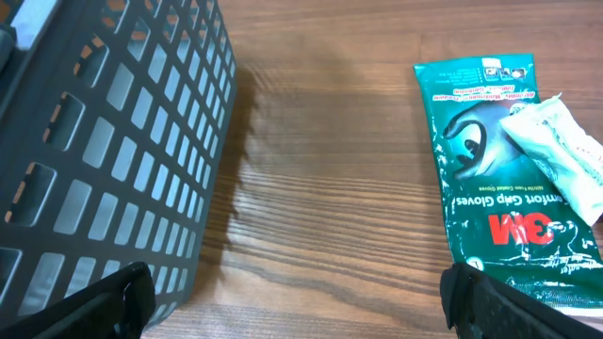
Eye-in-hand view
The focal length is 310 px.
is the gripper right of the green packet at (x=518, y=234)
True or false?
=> False.
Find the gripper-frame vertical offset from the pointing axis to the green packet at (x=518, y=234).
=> 11.7 cm down.
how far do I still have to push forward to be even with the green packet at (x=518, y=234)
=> ~17.2 cm.
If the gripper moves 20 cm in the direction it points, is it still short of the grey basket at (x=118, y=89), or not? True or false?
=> False.
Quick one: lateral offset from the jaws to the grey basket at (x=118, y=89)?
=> 10.8 cm left.
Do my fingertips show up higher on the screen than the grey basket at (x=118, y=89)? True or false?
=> False.
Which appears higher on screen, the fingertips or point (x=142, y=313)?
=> The fingertips.
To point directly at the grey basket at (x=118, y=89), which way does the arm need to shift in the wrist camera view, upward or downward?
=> Up.
